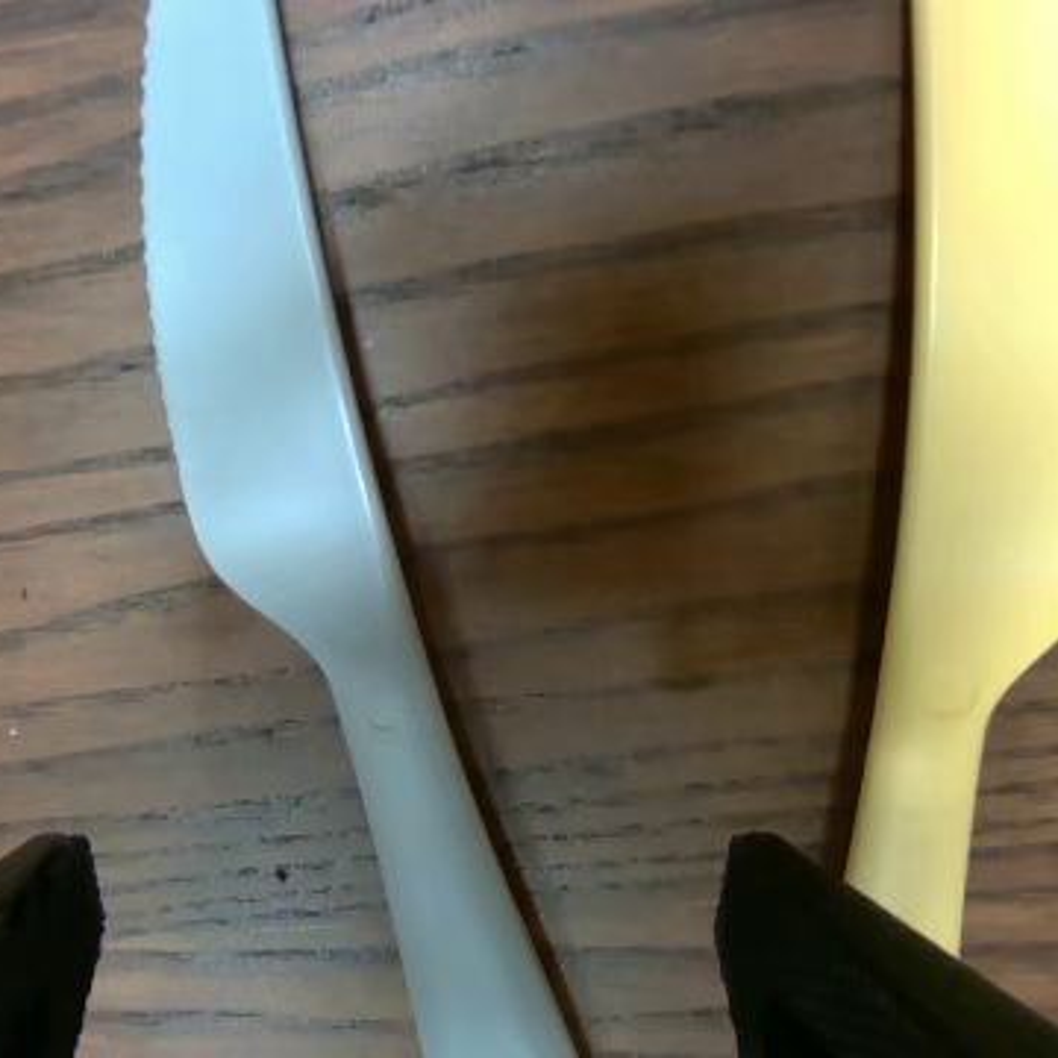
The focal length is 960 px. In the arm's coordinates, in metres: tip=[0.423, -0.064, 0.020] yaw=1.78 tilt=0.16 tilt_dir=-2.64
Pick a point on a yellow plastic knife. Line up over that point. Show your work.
Yellow plastic knife: pixel (1021, 424)
Where the gripper would land: (402, 753)
Gap right in the picture ~ 0.066 m
Gap up in the picture ~ 0.043 m
Picture right, in the arm's axes = (cos(yaw), sin(yaw)) = (cos(1.78), sin(1.78)) = (-0.208, 0.978)
Picture up, in the arm's axes = (-sin(yaw), cos(yaw)) = (-0.978, -0.208)
Move = gap right * picture right + gap up * picture up = 0.066 * (-0.208, 0.978) + 0.043 * (-0.978, -0.208) = (-0.056, 0.056) m
Goal = tip + move = (0.423, -0.064) + (-0.056, 0.056) = (0.367, -0.008) m
Distance to move = sqrt((-0.056)**2 + 0.056**2) = 0.079 m
Lined up before the move (within 0.02 m)? 0.079 >= 0.02, so no
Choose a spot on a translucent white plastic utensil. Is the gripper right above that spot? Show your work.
Translucent white plastic utensil: pixel (257, 377)
Where the gripper would land: (402, 753)
Gap right in the picture ~ -0.017 m
Gap up in the picture ~ 0.046 m
Picture right, in the arm's axes = (cos(yaw), sin(yaw)) = (cos(1.78), sin(1.78)) = (-0.208, 0.978)
Picture up, in the arm's axes = (-sin(yaw), cos(yaw)) = (-0.978, -0.208)
Move = gap right * picture right + gap up * picture up = -0.017 * (-0.208, 0.978) + 0.046 * (-0.978, -0.208) = (-0.041, -0.026) m
Goal = tip + move = (0.423, -0.064) + (-0.041, -0.026) = (0.382, -0.090) m
Distance to move = sqrt((-0.041)**2 + (-0.026)**2) = 0.049 m
Lined up (within 0.02 m)? 0.049 >= 0.02, so no
